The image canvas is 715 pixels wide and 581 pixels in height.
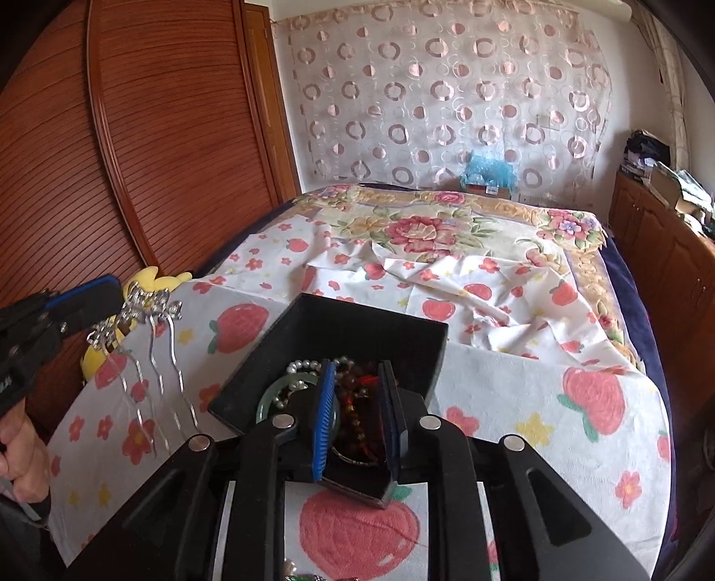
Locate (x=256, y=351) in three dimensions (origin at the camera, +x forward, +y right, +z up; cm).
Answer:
(19.5, -7.5, -3.7)

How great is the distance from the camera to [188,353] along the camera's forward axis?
0.277 meters

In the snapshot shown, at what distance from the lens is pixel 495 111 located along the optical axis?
50.76 inches

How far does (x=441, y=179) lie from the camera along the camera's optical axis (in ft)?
5.790

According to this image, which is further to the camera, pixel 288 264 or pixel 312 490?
pixel 288 264

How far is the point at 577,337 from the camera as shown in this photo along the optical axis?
42.1 centimetres

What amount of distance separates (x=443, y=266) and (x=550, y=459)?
2.187 ft

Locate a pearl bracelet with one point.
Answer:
(304,367)

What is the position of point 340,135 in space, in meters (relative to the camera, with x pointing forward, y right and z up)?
(1.805, -0.119, 1.248)

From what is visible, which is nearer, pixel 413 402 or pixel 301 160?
pixel 413 402

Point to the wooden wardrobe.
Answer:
(134, 134)

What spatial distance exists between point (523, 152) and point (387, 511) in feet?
6.545

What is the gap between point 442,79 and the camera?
1.277 meters

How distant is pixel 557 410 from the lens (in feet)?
0.554

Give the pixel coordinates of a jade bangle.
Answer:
(273,393)

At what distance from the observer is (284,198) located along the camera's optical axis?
1305 mm

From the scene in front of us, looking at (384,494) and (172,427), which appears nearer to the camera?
(384,494)

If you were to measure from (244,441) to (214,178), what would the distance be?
111.2cm

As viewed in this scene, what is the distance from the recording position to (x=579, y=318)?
452 mm

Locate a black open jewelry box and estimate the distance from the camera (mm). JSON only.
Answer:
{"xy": [358, 331], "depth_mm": 223}

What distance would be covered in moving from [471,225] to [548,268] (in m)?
0.413
